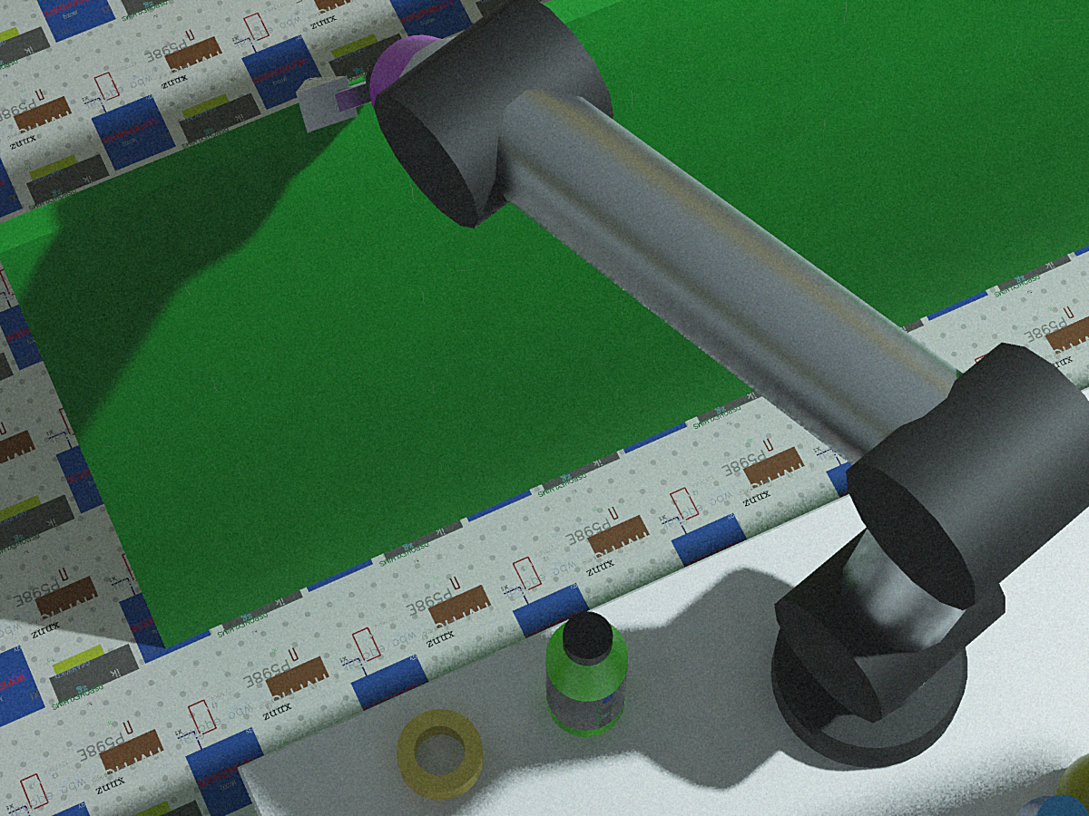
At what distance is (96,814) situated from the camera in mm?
2389

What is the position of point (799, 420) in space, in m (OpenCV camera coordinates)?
(0.132, 0.006, 1.394)

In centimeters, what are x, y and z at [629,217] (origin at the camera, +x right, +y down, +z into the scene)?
(4.5, -10.2, 144.1)

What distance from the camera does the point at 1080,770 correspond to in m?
1.65

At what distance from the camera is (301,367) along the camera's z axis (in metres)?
2.06

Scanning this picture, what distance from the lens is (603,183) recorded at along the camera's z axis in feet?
4.77

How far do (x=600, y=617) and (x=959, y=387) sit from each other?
34.2 centimetres

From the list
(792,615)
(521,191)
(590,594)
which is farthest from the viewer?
(590,594)

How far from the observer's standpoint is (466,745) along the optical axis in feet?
5.54

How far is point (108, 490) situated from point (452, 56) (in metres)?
0.71

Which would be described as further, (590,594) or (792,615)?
(590,594)

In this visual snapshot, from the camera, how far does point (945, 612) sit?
4.835ft

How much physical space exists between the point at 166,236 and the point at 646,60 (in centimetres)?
35.7

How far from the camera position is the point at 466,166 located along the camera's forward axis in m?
1.49

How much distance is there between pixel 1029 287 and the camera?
2590mm

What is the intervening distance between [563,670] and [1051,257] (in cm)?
112.3

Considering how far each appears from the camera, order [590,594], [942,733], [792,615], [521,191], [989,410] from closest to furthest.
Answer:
[989,410]
[521,191]
[792,615]
[942,733]
[590,594]

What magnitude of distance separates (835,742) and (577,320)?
2.066 feet

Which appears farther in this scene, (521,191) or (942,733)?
(942,733)

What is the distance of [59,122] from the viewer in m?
2.67

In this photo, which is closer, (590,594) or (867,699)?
(867,699)

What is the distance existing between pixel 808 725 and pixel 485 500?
841 mm

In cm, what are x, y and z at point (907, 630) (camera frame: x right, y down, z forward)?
(20.3, 12.5, 151.0)
